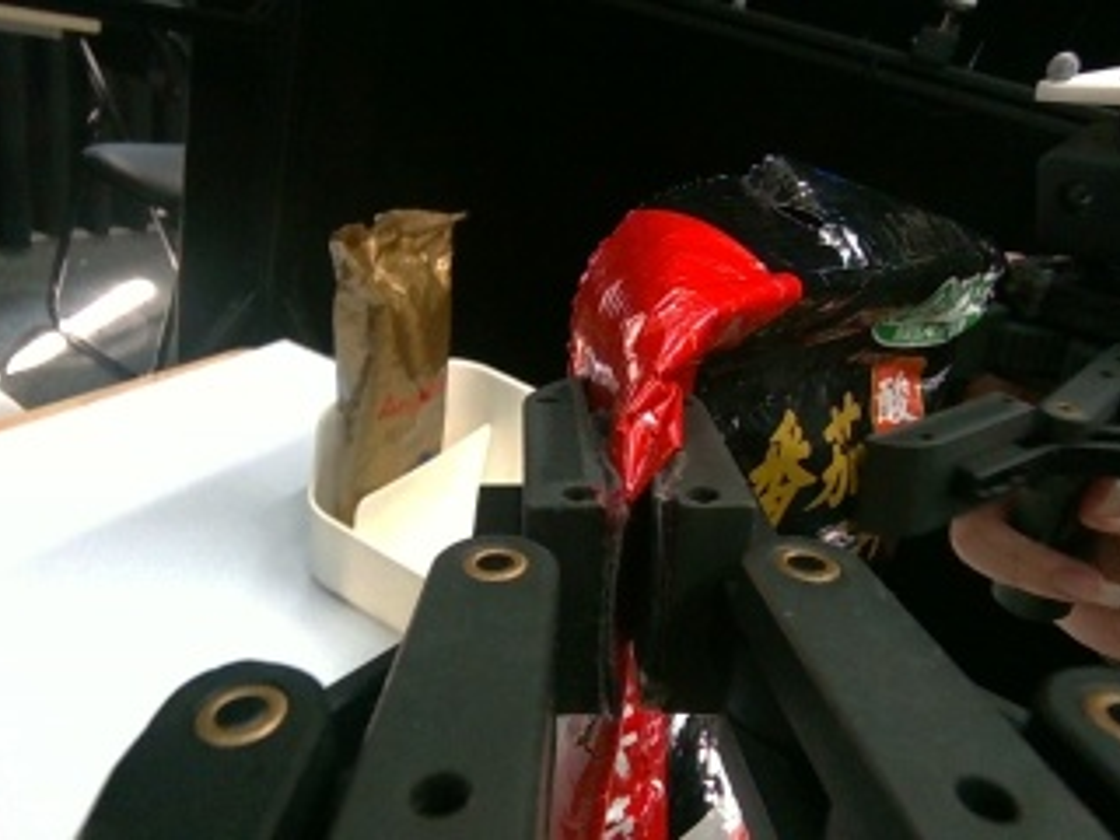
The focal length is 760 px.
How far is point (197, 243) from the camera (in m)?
1.47
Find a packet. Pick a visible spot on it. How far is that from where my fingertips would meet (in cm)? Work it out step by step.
Where the fingertips would meet: pixel (600, 471), depth ≈ 11.4 cm
Packet: pixel (393, 253), depth ≈ 35.3 cm
Ahead = object depth - fingertip depth = 35.3 - 11.4 = 23.9 cm
Right of the fingertips ≈ -7.6 cm
Down from the fingertips ≈ -8.5 cm
Distance = √(ahead² + right² + down²) = √(23.9² + (-7.6)² + (-8.5)²) = 26.5 cm
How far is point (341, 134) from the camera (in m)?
1.41
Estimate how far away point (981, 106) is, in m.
0.88
